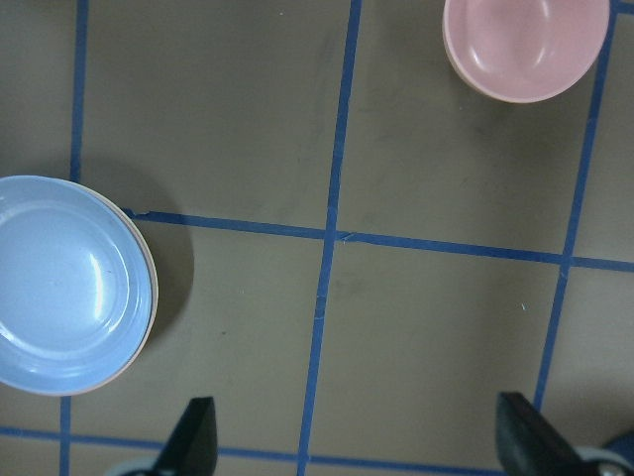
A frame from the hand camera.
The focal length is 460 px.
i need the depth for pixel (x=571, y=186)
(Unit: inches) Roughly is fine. 18 in
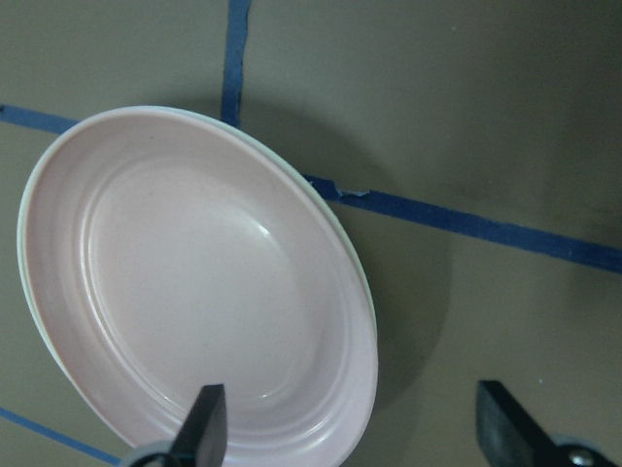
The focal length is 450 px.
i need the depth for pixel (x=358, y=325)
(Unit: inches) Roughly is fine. 8 in
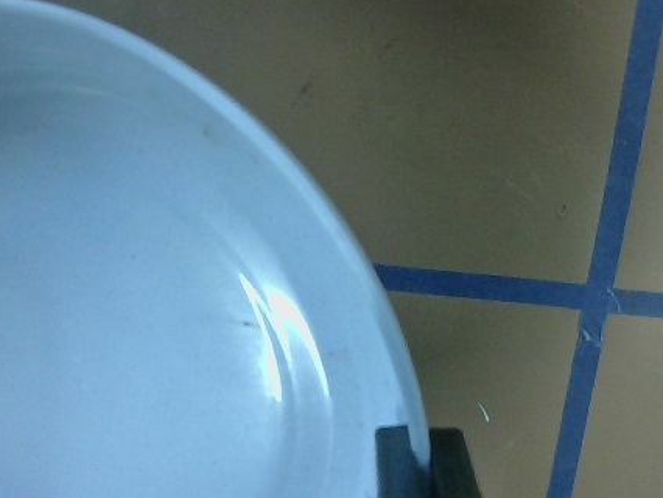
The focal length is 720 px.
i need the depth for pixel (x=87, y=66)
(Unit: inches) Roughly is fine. 6 in
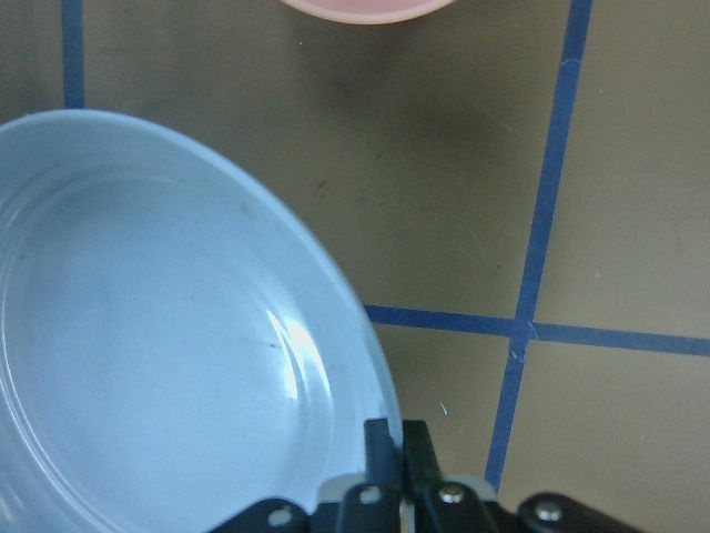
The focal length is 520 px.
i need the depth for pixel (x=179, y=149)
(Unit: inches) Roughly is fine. 6 in
